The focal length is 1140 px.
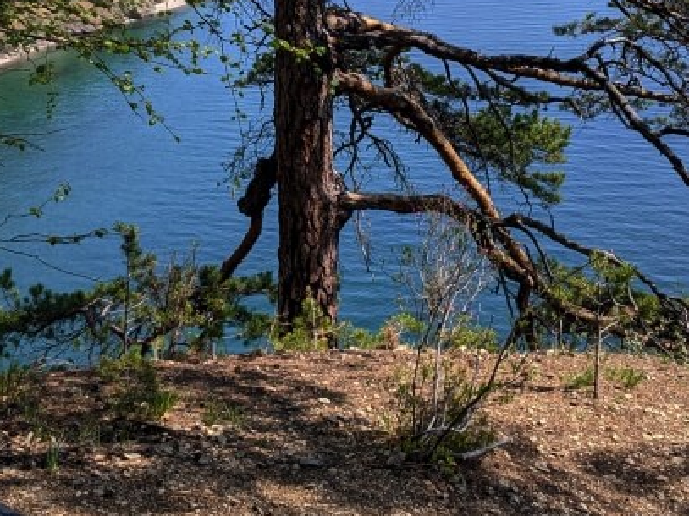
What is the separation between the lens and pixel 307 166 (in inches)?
319

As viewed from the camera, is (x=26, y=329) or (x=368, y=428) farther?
(x=26, y=329)

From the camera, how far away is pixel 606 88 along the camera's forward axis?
28.7 feet

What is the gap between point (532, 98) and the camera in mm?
9812

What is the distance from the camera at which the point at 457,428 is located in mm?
5034

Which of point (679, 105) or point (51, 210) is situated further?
point (51, 210)

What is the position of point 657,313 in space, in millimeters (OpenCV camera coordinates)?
(2445, 424, 9045)

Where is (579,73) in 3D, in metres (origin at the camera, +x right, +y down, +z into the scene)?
(1.88, -1.48, 9.07)

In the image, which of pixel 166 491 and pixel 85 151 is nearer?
pixel 166 491

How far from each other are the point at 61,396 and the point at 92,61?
1593mm

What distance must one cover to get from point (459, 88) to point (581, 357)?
3.40 m

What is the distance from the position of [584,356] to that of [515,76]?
10.3ft

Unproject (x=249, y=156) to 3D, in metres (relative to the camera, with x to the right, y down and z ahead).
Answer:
(-1.10, -1.18, 13.16)

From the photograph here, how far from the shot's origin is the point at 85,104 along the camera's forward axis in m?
33.7

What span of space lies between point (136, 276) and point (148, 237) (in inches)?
567

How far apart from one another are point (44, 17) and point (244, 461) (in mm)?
2421

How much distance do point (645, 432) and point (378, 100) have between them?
3.70m

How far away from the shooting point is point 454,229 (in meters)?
5.16

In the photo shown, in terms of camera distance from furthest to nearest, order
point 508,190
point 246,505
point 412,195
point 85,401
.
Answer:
point 508,190 → point 412,195 → point 85,401 → point 246,505

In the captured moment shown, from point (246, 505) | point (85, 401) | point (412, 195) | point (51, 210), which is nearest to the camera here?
point (246, 505)

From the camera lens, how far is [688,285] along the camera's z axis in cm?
2011

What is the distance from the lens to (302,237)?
27.2 ft

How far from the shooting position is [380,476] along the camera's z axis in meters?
4.84
